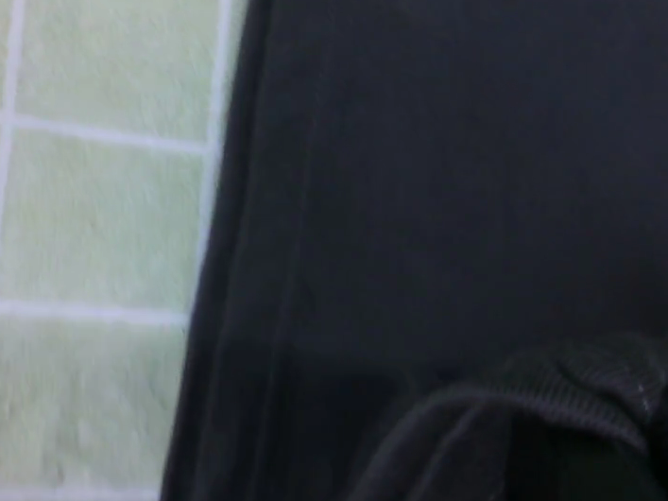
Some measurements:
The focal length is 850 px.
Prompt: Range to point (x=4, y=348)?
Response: about 18.0 cm

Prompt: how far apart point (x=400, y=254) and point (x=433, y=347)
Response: about 2.6 cm

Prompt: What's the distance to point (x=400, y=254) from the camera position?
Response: about 22.7 cm

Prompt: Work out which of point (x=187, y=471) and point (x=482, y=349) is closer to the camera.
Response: point (x=187, y=471)

